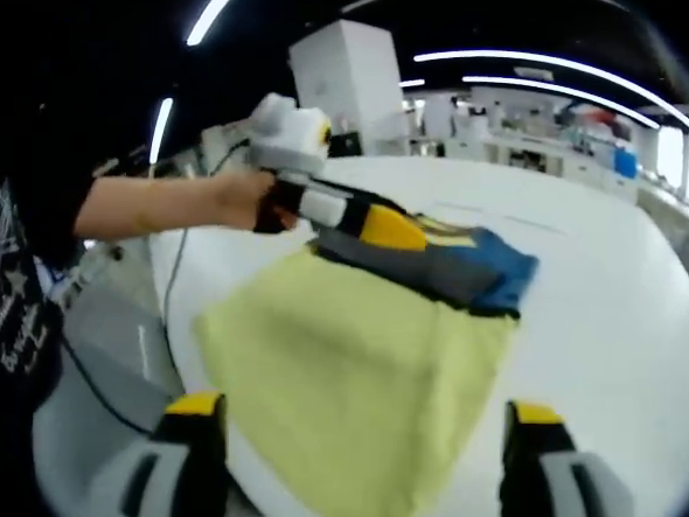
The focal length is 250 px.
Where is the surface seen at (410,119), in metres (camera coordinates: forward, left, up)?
(2.310, -0.681, 1.541)

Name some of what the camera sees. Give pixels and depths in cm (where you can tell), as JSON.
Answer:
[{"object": "garment", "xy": [350, 371], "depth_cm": 20.6}, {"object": "worktop", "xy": [607, 335]}]

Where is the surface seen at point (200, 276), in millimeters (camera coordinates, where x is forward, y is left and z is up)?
(453, 304, -29)

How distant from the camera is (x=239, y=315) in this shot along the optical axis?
31.1 centimetres

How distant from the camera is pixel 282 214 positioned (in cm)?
23.3

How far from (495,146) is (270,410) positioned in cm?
308.1

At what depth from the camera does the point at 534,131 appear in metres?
3.542

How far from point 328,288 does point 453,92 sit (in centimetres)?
687.5

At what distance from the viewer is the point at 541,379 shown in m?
0.144

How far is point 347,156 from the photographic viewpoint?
101.26 inches

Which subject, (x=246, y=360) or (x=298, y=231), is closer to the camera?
(x=246, y=360)

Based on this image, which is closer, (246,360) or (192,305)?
(246,360)

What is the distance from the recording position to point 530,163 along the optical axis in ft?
10.840

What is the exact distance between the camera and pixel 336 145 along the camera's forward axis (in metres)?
2.571

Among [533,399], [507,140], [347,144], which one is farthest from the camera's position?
[347,144]

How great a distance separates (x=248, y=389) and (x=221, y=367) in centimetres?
5.4

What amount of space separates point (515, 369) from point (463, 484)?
114 millimetres

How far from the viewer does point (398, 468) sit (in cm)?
12.1
